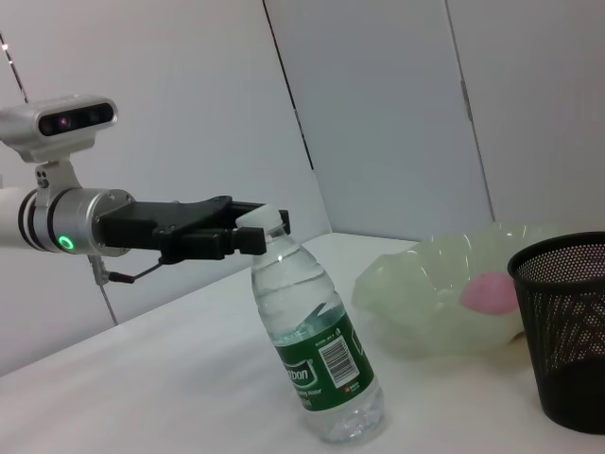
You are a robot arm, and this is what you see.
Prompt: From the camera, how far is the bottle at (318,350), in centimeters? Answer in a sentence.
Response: From the lens, the bottle at (318,350) is about 40.9 centimeters away.

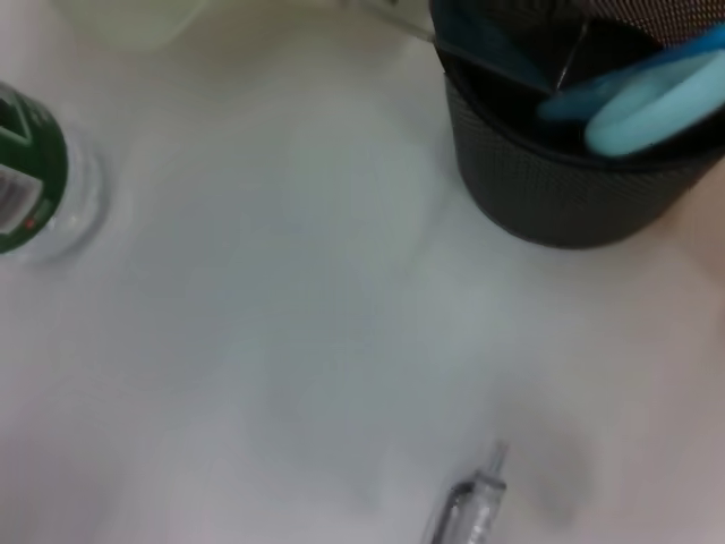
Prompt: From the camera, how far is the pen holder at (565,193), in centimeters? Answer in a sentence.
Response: From the lens, the pen holder at (565,193) is about 16.2 centimeters away.

